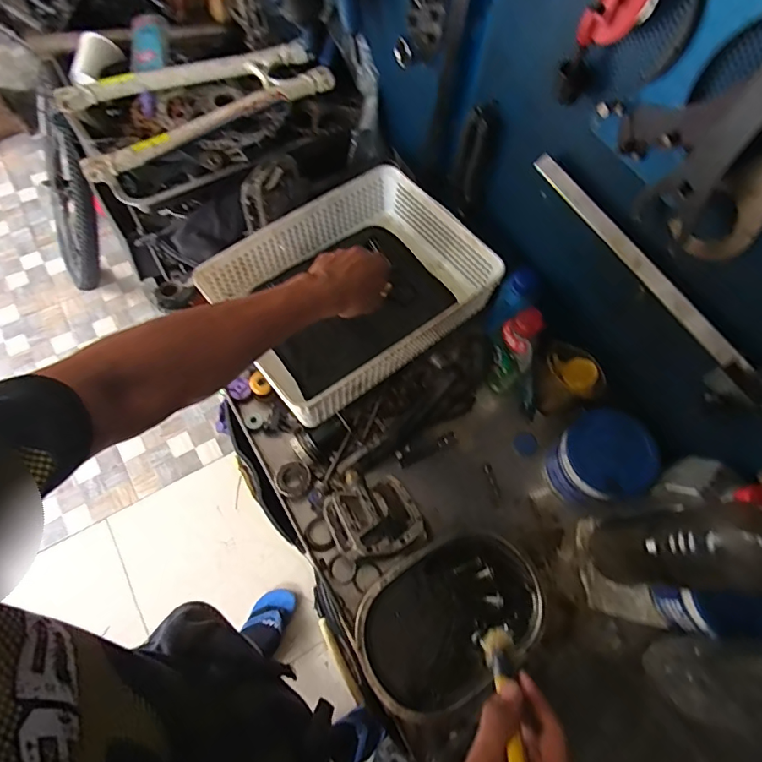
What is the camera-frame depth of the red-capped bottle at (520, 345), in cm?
64.0
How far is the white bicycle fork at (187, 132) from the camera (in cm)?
72.1
